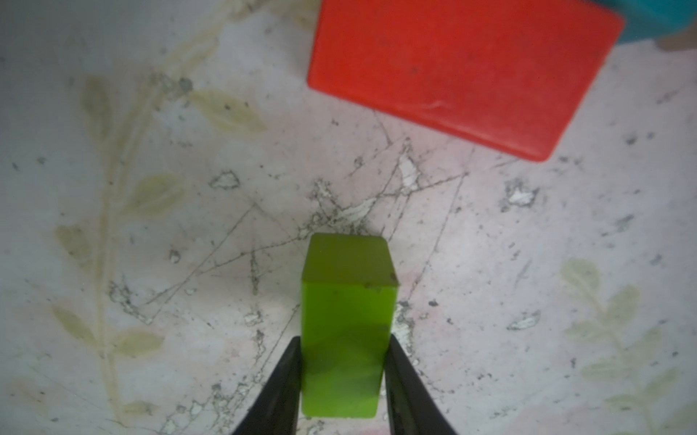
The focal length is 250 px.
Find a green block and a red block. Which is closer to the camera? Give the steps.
Green block: pixel (346, 293), depth ≈ 7.4 cm
Red block: pixel (460, 75), depth ≈ 5.1 cm
Comparison: 5.1 < 7.4
Closer: red block
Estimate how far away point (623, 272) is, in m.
0.11
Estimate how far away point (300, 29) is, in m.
0.07
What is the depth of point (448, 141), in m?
0.09
